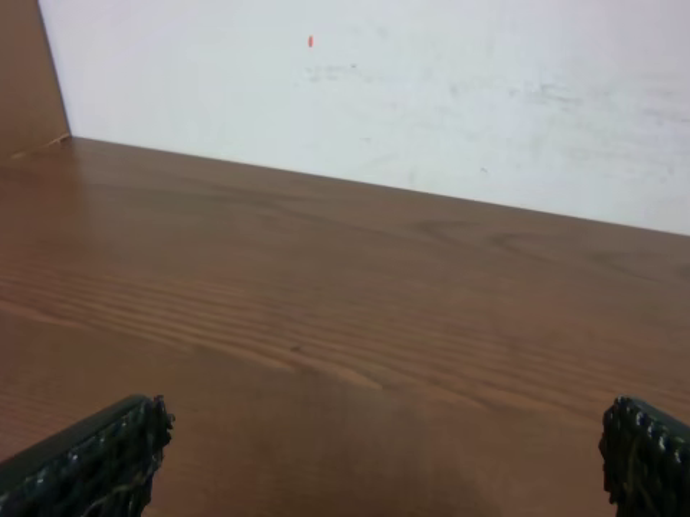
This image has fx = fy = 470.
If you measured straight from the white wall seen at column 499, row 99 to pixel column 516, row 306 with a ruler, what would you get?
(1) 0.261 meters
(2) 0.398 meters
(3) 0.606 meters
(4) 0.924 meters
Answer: 1
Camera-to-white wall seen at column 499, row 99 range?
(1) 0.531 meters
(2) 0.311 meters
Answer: 1
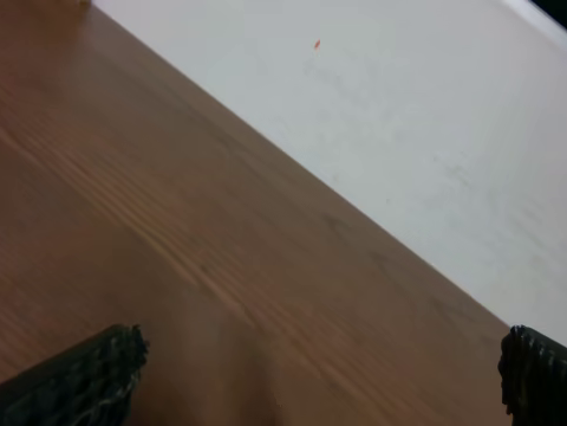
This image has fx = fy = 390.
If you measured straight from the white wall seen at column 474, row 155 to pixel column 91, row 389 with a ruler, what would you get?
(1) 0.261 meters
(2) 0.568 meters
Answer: 2
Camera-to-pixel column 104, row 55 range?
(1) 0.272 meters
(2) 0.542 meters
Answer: 2
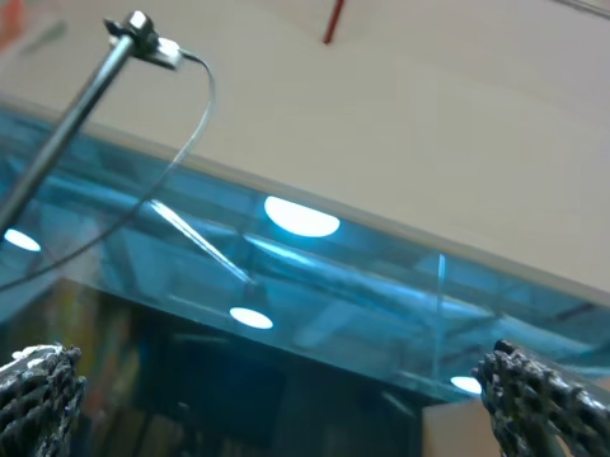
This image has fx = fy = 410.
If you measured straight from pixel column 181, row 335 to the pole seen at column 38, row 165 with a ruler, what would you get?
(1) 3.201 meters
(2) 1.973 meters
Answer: 2
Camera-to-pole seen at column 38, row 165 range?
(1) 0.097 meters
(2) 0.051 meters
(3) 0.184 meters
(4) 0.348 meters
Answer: 4
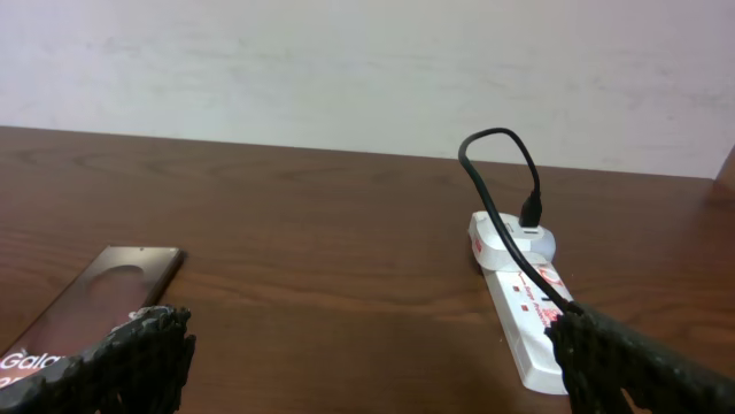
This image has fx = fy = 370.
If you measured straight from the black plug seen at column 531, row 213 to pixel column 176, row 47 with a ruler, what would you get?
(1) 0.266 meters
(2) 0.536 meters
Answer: 2
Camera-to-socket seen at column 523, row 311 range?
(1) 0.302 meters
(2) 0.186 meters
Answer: 1
